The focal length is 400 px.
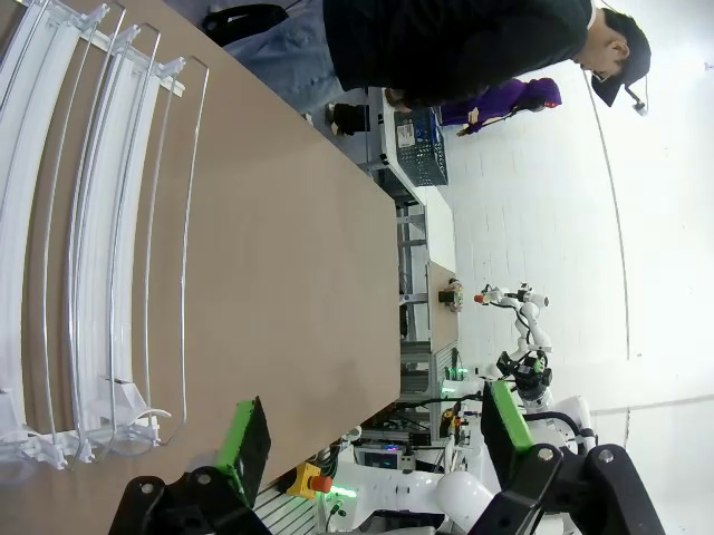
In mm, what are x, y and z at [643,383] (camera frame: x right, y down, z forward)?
(3115, 1197, 3545)

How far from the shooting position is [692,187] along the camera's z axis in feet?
11.064

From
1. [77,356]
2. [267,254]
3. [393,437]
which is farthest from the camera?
[393,437]

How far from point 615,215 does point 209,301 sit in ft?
15.098

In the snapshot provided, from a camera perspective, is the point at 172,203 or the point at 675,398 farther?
the point at 675,398

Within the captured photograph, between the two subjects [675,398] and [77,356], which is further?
[675,398]

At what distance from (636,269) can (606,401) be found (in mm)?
1491

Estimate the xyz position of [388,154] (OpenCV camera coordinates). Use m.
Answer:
(0.098, -0.382, 1.250)

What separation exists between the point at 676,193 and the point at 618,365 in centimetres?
204.7

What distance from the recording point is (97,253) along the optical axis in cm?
30.3

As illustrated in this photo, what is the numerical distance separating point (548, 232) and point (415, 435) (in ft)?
9.041

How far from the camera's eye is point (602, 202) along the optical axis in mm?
3910

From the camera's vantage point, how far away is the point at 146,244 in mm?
366

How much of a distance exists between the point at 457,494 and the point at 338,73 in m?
0.972

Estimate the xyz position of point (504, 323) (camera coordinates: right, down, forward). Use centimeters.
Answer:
(156.6, 52.7, 411.5)

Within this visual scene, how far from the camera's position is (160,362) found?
37.1 centimetres

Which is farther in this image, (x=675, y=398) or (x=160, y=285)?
(x=675, y=398)

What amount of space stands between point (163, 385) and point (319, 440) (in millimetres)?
379

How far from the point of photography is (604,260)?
3887mm

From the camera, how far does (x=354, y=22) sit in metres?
0.742

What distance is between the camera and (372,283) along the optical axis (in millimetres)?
981

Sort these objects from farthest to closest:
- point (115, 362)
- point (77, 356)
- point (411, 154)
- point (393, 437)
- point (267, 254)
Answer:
1. point (393, 437)
2. point (411, 154)
3. point (267, 254)
4. point (115, 362)
5. point (77, 356)

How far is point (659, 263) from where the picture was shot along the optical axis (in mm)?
3587
